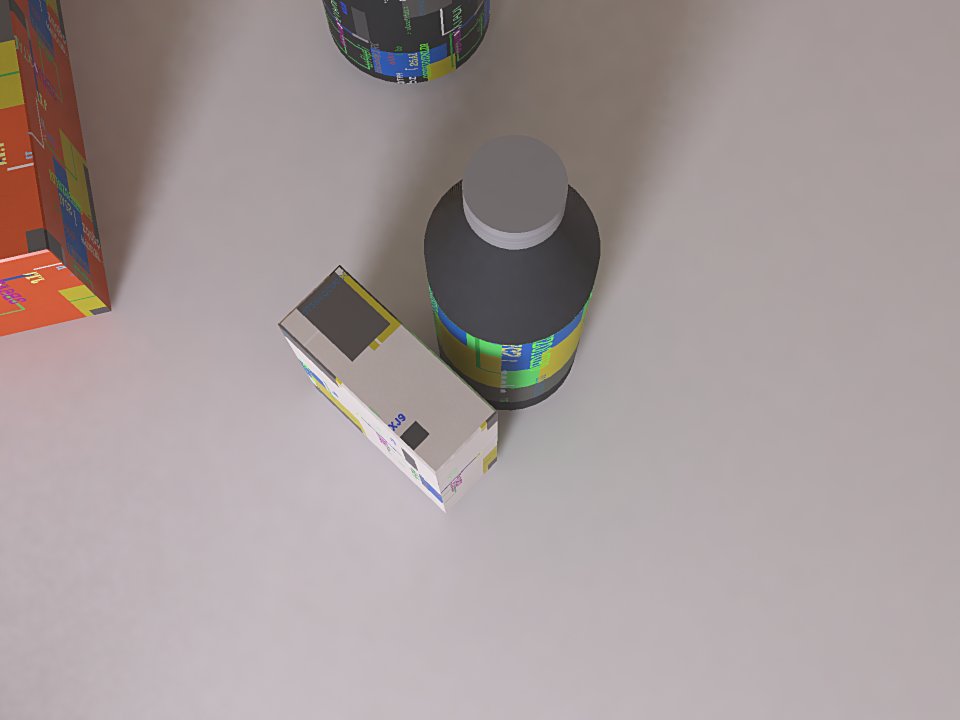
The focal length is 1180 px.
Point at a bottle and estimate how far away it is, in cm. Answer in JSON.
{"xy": [511, 272], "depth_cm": 35.4}
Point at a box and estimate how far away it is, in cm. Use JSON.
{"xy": [393, 388], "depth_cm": 39.2}
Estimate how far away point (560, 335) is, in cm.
39.7
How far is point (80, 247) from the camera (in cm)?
47.1
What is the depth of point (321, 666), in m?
0.459
